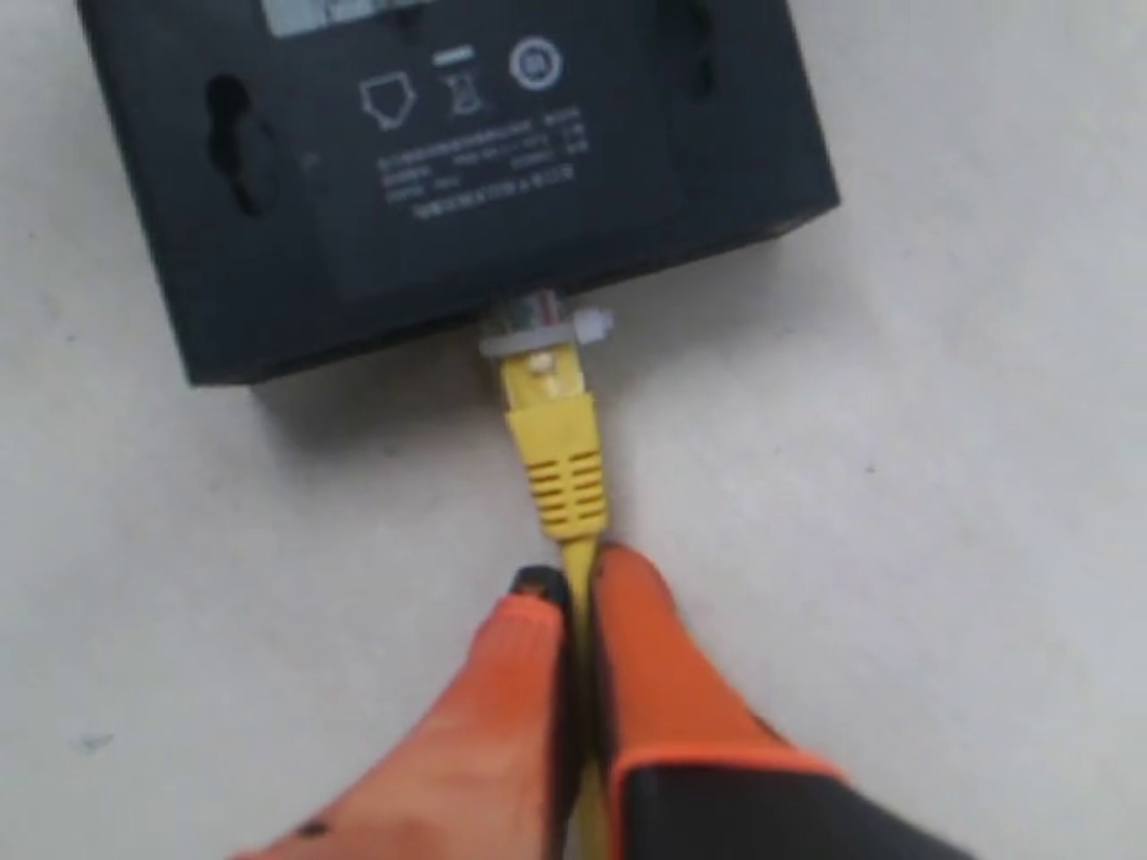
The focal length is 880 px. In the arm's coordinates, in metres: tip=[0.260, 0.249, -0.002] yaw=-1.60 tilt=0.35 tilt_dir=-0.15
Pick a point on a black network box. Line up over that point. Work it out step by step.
Black network box: at (361, 171)
Where the gripper would land: (578, 627)
Error right in the picture ≈ -0.028 m
Error up in the picture ≈ 0.058 m
Picture right, in the arm's axes = (cos(yaw), sin(yaw)) = (cos(-1.60), sin(-1.60)) = (-0.029, -1.000)
Picture up, in the arm's axes = (-sin(yaw), cos(yaw)) = (1.000, -0.029)
Move = error right · picture right + error up · picture up = -0.028 · (-0.029, -1.000) + 0.058 · (1.000, -0.029) = (0.059, 0.026) m
Target = tip + move = (0.260, 0.249) + (0.059, 0.026) = (0.319, 0.275) m
Distance to move = √(0.059² + 0.026²) = 0.064 m
Lined up before moving (within 0.02 m)? 0.064 ≥ 0.02, so no
